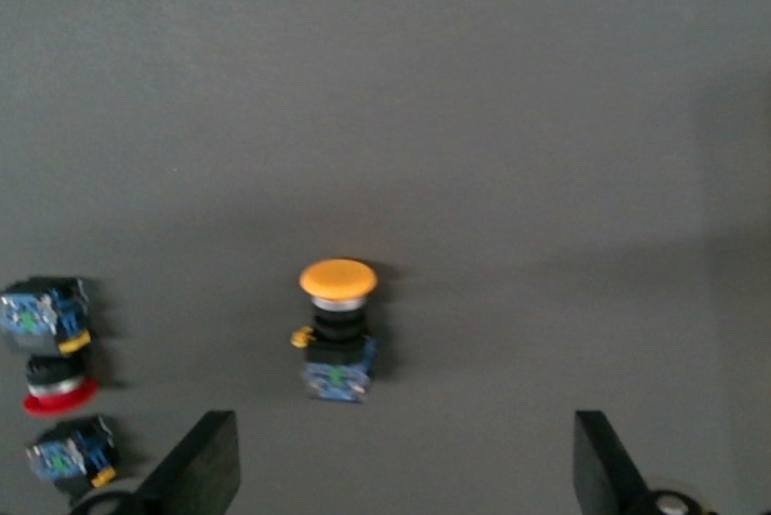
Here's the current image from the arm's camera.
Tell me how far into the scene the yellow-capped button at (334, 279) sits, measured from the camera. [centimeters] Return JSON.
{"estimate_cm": 30.8}
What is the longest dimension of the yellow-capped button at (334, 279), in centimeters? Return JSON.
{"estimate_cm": 4.1}
